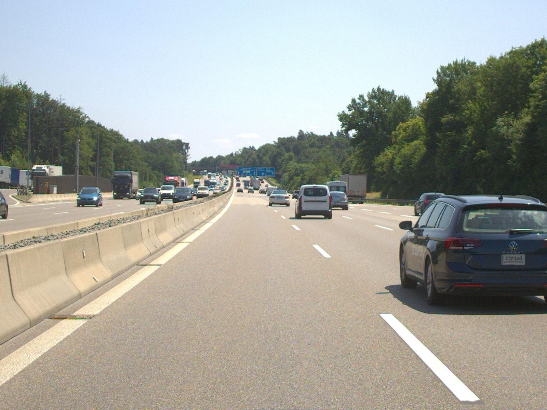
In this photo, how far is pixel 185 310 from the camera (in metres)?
14.9

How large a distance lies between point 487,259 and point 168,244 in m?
16.3

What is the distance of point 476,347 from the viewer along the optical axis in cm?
1151

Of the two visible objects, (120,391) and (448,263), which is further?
(448,263)

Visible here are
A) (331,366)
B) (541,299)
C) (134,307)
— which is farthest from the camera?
(134,307)

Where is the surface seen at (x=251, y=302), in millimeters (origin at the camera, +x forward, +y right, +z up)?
(15794, -291, -1313)

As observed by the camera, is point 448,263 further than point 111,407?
Yes

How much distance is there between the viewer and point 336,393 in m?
8.85

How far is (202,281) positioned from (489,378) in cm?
1058

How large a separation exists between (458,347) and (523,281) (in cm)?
190

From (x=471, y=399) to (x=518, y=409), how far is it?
1.37 feet

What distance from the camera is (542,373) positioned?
9835 mm

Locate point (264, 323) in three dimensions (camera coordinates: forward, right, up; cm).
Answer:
(1349, -11, -136)

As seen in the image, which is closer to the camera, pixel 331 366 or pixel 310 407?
pixel 310 407

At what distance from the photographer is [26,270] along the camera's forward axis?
1315 cm

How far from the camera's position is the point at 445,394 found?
8.77 metres

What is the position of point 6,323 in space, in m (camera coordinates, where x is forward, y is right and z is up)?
(11.66, -2.66, -1.17)

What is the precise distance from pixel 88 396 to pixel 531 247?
611 centimetres

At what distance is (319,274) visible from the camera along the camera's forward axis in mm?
21361

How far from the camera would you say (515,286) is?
12922 millimetres

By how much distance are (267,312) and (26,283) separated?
3.23m

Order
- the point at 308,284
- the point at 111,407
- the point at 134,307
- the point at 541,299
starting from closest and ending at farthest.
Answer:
the point at 111,407, the point at 541,299, the point at 134,307, the point at 308,284

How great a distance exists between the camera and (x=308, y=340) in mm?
11930
